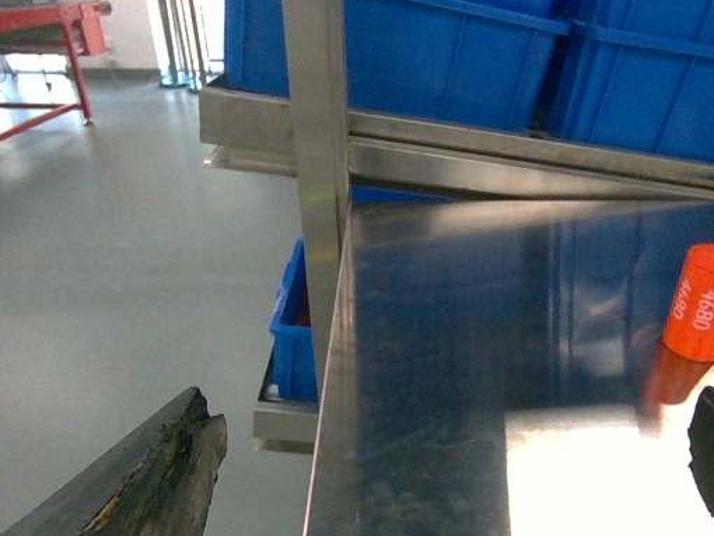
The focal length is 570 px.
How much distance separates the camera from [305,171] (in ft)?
2.343

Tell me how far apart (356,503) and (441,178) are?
1.614 ft

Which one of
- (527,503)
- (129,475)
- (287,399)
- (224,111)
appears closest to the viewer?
(129,475)

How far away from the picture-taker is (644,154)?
2.476 ft

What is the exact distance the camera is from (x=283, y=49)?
30.29 inches

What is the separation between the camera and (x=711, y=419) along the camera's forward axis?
0.090 metres

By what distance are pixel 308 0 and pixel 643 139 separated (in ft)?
1.618

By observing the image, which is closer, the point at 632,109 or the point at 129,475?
the point at 129,475

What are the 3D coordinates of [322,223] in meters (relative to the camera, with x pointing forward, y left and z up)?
(0.750, 0.045, 0.058)

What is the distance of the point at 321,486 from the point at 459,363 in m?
0.155

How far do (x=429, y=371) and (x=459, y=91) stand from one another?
20.08 inches

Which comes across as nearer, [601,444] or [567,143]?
[601,444]

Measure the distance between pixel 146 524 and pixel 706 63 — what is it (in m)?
0.859

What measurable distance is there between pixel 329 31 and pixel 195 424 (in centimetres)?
61.2

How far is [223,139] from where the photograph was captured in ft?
2.455

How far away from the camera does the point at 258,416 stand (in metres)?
1.019

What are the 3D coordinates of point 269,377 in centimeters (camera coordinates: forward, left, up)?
(109.2, 16.7, -21.0)

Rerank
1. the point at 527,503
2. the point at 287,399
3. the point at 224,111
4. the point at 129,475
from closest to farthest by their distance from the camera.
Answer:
1. the point at 129,475
2. the point at 527,503
3. the point at 224,111
4. the point at 287,399

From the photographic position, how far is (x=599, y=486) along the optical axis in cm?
32.9

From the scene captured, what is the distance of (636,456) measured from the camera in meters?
0.347

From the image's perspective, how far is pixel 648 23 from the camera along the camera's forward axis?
27.60 inches

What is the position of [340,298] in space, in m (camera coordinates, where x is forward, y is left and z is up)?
(0.534, 0.015, -0.029)

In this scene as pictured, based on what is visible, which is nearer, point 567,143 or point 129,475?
point 129,475
